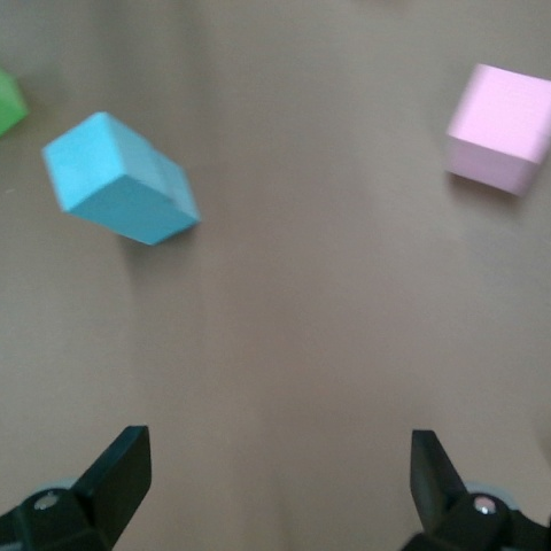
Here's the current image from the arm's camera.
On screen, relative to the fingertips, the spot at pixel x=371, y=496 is lower.
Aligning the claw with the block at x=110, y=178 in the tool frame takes 141 millimeters to the left and 114 millimeters up.
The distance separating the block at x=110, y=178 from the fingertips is 260 millimeters.
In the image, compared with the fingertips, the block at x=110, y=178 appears higher.
